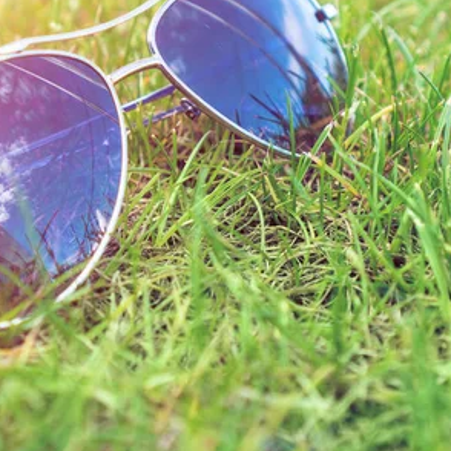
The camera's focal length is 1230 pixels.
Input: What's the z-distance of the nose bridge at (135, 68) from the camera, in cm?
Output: around 30.0 centimeters
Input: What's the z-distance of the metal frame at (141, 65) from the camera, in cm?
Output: around 30.1 centimeters
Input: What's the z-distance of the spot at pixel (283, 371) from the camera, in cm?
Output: around 24.5 centimeters
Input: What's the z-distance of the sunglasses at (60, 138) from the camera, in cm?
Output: around 28.2 centimeters
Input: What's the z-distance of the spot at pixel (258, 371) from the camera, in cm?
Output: around 24.5 centimeters
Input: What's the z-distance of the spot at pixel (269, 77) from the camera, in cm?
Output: around 31.6 centimeters
